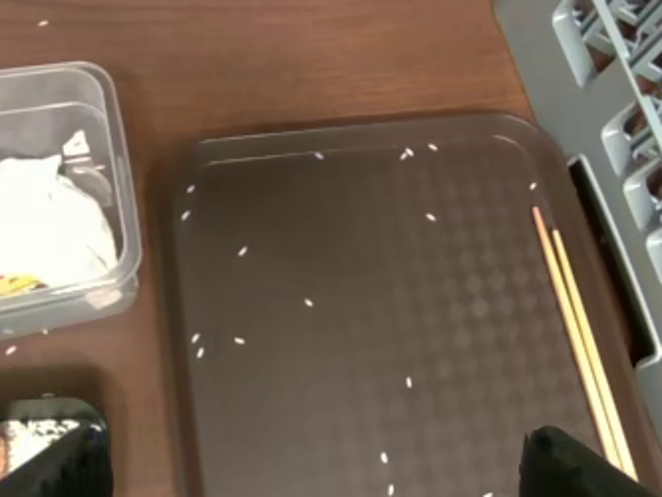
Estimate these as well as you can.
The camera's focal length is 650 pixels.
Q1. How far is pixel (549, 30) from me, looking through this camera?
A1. Approx. 46.7 centimetres

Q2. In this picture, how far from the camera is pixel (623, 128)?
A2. Approx. 42.6 centimetres

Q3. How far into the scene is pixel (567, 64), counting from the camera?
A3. Approx. 45.8 centimetres

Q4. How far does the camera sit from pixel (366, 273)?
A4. Approx. 43.9 centimetres

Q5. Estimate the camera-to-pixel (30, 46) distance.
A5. Approx. 45.6 centimetres

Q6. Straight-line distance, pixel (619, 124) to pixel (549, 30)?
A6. Approx. 9.3 centimetres

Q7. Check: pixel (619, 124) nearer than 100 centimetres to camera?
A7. Yes

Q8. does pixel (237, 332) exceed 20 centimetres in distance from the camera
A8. Yes

